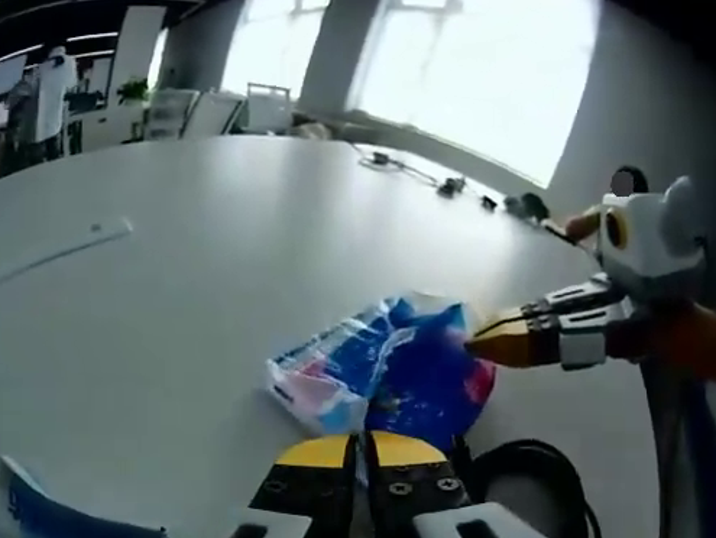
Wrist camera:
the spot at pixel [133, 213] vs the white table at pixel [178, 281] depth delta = 0.076 m.
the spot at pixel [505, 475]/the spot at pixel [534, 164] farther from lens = The spot at pixel [534, 164].
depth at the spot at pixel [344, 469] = 0.079 m.
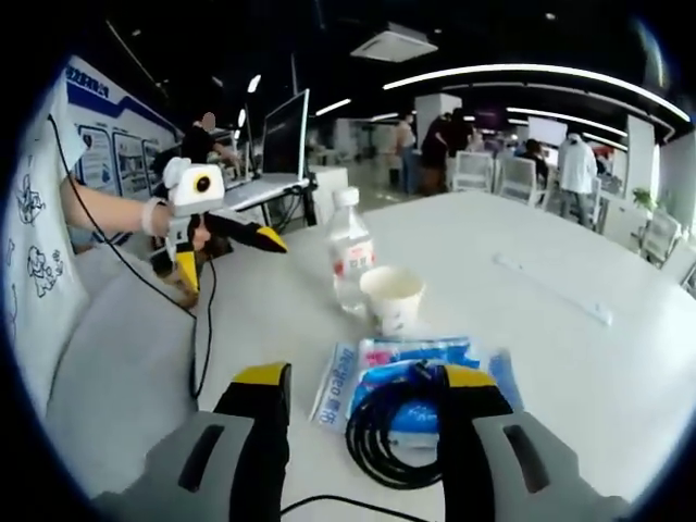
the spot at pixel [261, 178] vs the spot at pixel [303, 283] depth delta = 0.314 m.
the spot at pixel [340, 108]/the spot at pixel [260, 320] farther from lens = The spot at pixel [340, 108].
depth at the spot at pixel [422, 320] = 0.313 m.
